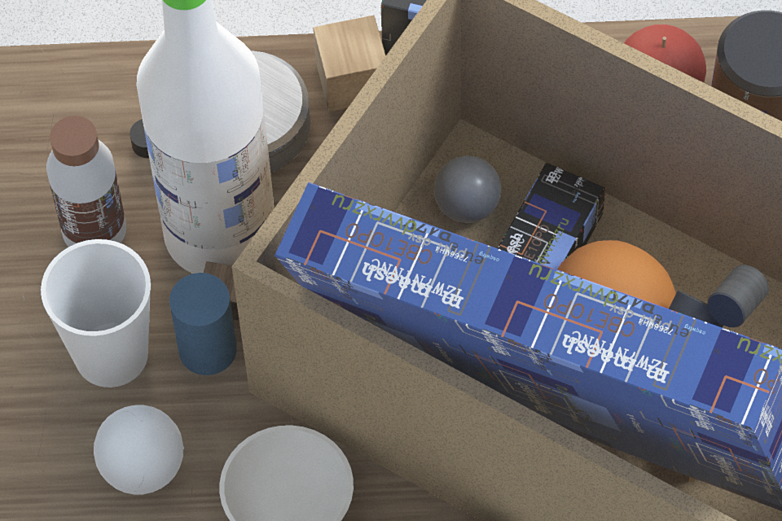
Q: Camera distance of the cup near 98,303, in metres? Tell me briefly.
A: Somewhere near 1.81 m.
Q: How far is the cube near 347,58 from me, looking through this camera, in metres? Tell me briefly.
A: 1.89 m.
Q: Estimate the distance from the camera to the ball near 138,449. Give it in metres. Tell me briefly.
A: Approximately 1.73 m.
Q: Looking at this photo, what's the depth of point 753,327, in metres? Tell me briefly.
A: Roughly 1.82 m.
